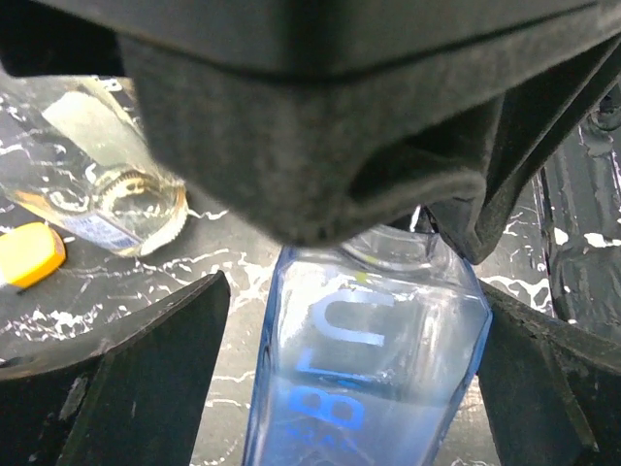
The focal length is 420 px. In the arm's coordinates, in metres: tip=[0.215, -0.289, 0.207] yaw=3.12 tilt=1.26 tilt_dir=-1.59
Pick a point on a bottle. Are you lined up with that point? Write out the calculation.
Bottle: pixel (47, 138)
Spot straight below the gripper: (342, 286)
Gap right in the picture ~ -0.177 m
Gap up in the picture ~ 0.105 m
Picture right, in the arm's axes = (cos(yaw), sin(yaw)) = (cos(3.12), sin(3.12)) = (-1.000, 0.022)
Picture up, in the arm's axes = (-sin(yaw), cos(yaw)) = (-0.022, -1.000)
Move = gap right * picture right + gap up * picture up = -0.177 * (-1.000, 0.022) + 0.105 * (-0.022, -1.000) = (0.175, -0.109) m
Target = tip + move = (0.215, -0.289) + (0.175, -0.109) = (0.390, -0.398) m
Length of the move = sqrt(0.175**2 + (-0.109)**2) = 0.206 m
Lined up (within 0.02 m)? 0.206 >= 0.02, so no
